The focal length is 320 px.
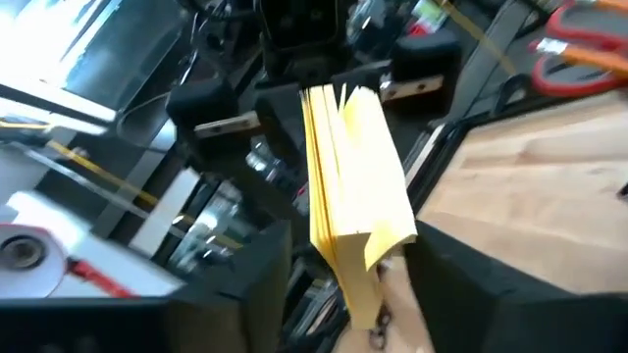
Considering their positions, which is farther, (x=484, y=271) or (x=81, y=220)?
(x=81, y=220)

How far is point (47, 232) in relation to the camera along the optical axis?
46.9cm

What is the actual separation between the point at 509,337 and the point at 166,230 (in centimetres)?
354.9

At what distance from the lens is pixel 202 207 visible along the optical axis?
3.28 m

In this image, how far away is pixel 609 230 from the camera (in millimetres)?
265

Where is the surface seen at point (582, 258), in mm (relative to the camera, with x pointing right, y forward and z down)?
(225, 271, 70)

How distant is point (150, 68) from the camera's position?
299.0 centimetres

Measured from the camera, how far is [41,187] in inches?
116.41

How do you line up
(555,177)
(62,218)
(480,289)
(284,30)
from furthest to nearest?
(62,218), (555,177), (284,30), (480,289)

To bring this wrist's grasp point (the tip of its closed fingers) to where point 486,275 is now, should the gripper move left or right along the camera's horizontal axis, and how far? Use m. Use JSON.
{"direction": "right", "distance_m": 0.025}

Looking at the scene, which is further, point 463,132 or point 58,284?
point 463,132

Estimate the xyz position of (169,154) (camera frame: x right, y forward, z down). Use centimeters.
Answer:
(-151.2, 317.9, -22.0)

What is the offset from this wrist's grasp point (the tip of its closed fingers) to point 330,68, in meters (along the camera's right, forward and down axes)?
(-0.004, 0.112, -0.094)

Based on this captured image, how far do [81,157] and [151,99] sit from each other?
0.84 m

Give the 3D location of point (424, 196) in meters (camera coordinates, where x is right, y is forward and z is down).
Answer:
(0.204, 0.624, 0.040)

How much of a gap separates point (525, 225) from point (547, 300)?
1.153 ft

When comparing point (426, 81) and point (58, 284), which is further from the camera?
point (58, 284)

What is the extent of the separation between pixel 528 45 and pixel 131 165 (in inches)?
146.79

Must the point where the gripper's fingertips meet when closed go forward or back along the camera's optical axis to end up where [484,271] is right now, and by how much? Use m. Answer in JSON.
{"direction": "back", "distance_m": 0.041}

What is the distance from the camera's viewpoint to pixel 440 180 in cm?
61.1

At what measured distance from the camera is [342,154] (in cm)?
11.2

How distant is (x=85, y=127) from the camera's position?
6.591 feet

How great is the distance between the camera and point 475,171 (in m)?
0.52

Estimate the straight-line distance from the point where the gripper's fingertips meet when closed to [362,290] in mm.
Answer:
28

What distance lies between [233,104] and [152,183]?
10.919 ft

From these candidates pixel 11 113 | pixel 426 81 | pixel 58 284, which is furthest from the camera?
pixel 11 113

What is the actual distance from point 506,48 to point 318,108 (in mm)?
3615
